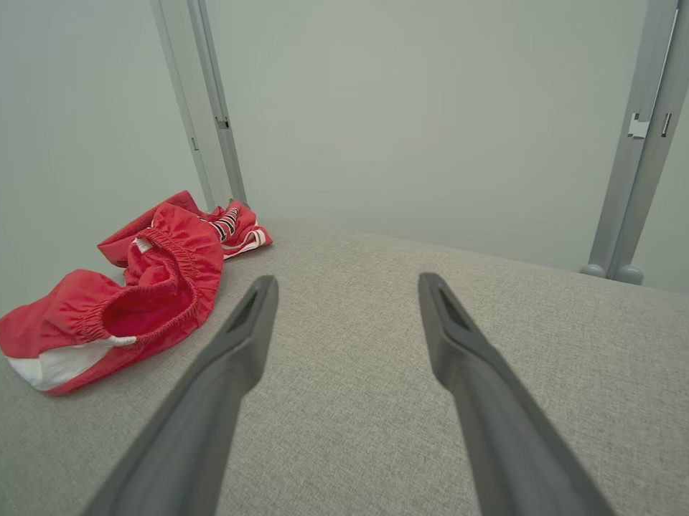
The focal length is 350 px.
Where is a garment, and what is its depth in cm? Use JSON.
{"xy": [141, 287], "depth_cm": 30.5}
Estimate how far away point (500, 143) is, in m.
0.62
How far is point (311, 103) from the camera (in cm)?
81.9
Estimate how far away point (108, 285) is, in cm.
31.3
